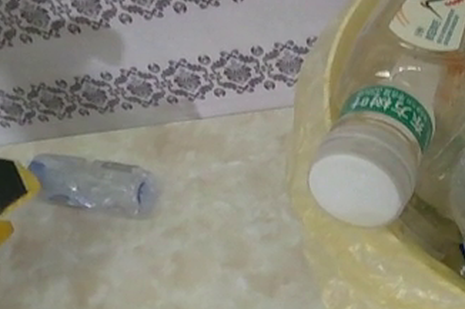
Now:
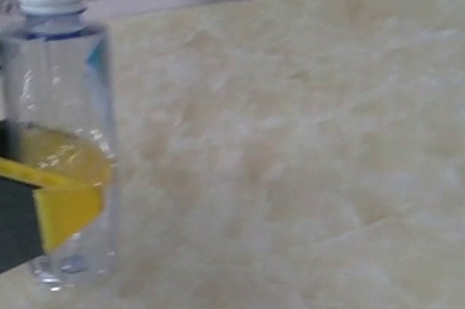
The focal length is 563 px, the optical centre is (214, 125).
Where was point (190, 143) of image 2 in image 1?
[21, 274]
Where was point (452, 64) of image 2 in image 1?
[238, 190]
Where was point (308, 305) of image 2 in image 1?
out of view
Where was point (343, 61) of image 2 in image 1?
[153, 191]
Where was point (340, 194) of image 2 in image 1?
out of view
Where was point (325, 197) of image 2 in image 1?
out of view
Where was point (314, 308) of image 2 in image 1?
out of view
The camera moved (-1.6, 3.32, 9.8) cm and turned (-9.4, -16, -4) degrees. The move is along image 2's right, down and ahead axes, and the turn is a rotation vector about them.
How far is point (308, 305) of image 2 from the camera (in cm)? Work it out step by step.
In image 1: out of view, so can't triangulate
Estimated depth ≈ 45.8 cm
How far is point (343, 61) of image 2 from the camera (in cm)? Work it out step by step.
In image 1: (153, 191)
Lens distortion: small
With the camera's turn undone = (153, 191) rotated by (9.4, 16, 4) degrees = (310, 99)
Shift in y = 99 - 61 = 38 px
Pixels from centre = 99 - 125 = -26 px
Depth = (focal length * move down - pixels from centre * move ahead) / shift = (563 * 3.32 - (-26) * 9.8) / 38 = (1869.16 - (-254.8)) / 38 = 2123.96 / 38 = 55.9 cm
